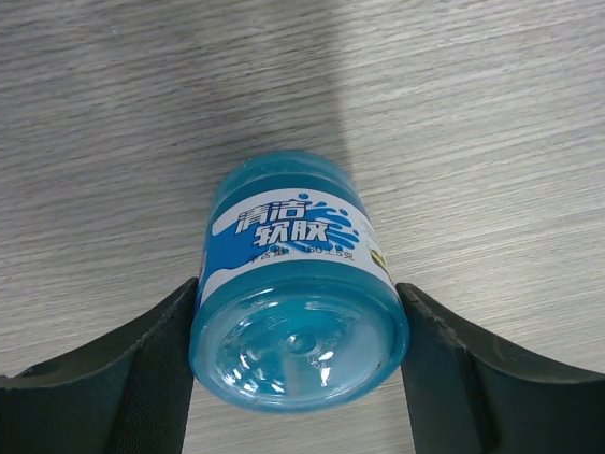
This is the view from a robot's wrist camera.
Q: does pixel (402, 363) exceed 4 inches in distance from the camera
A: yes
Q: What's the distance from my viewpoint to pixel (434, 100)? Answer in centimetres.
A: 15.3 centimetres
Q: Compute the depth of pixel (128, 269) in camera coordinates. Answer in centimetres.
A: 18.7 centimetres
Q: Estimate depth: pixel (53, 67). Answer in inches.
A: 5.3 inches
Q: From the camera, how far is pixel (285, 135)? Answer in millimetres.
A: 156 millimetres
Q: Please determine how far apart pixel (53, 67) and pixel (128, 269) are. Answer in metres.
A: 0.087 metres
